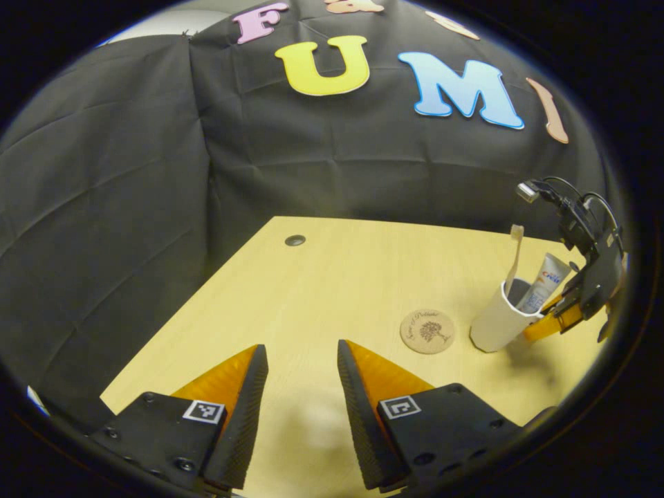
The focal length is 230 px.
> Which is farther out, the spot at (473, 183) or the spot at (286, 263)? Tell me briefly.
The spot at (473, 183), by depth.
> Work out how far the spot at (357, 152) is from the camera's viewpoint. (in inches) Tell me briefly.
About 25.7 inches from the camera.
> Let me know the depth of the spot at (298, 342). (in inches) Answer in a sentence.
I'd say 12.6 inches.
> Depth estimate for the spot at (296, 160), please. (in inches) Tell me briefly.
27.7 inches, roughly.
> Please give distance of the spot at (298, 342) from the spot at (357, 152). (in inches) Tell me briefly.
Around 25.3 inches.
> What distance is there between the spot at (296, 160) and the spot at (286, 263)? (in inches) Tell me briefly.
Somewhere around 17.3 inches.
